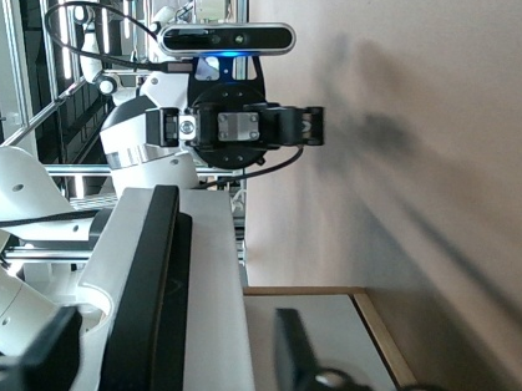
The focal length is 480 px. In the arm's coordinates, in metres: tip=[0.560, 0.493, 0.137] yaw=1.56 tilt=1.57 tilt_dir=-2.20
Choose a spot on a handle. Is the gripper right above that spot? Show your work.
Handle: pixel (146, 315)
Where the gripper would land: (179, 329)
Gap right in the image ~ -0.006 m
Gap up in the image ~ 0.006 m
Image right, in the arm's axes = (cos(yaw), sin(yaw)) = (cos(1.56), sin(1.56)) = (0.011, 1.000)
Image up, in the arm's axes = (-sin(yaw), cos(yaw)) = (-1.000, 0.011)
Move = gap right * image right + gap up * image up = -0.006 * (0.011, 1.000) + 0.006 * (-1.000, 0.011) = (-0.006, -0.006) m
Target = tip + move = (0.560, 0.493) + (-0.006, -0.006) = (0.554, 0.487) m
Length of the move = sqrt((-0.006)**2 + (-0.006)**2) = 0.008 m
Lined up (within 0.02 m)? 0.008 < 0.02, so yes
